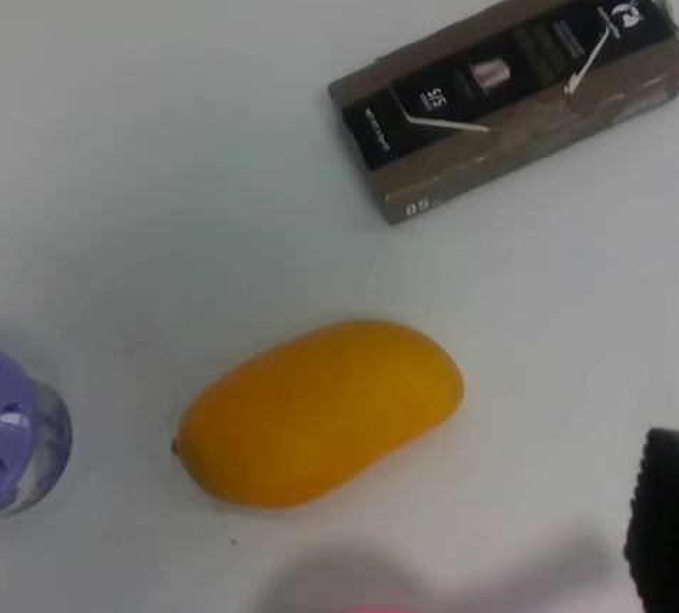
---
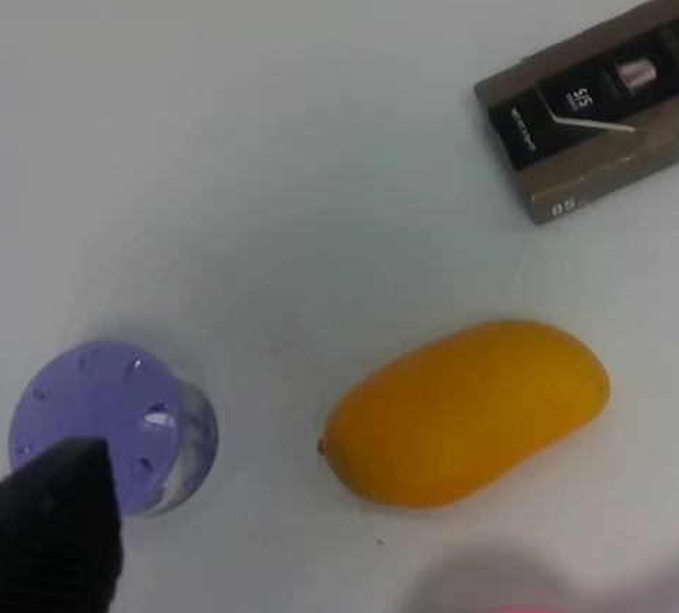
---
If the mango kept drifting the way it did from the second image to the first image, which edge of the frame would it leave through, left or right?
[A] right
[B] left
B
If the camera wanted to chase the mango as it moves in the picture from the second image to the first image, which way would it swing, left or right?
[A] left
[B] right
A
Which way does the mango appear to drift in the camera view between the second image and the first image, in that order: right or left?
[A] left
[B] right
A
